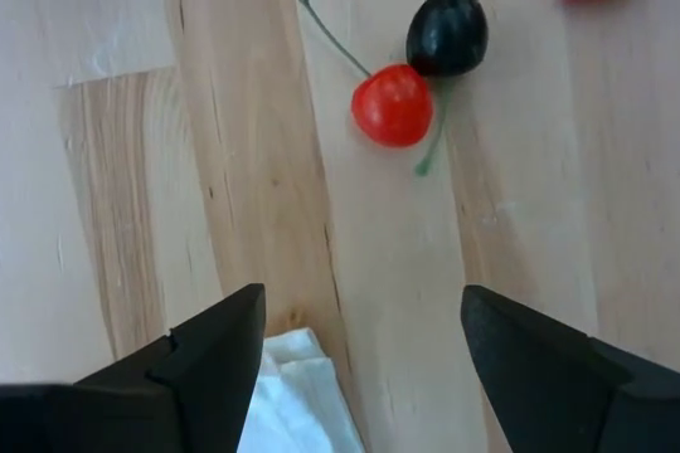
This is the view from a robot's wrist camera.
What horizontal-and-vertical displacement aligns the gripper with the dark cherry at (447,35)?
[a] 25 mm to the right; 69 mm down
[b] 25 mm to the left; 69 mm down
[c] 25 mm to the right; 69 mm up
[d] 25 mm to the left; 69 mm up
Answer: c
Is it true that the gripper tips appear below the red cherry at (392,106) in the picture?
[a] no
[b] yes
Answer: b
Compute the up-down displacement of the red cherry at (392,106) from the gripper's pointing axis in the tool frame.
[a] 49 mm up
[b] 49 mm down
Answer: a
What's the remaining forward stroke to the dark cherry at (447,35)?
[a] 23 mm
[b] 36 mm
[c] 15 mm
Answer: b
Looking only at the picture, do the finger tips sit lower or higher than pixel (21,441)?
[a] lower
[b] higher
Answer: b
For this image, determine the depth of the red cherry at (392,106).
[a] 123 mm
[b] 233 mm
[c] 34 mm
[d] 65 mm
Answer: a
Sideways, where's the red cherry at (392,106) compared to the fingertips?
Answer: 9 mm to the right
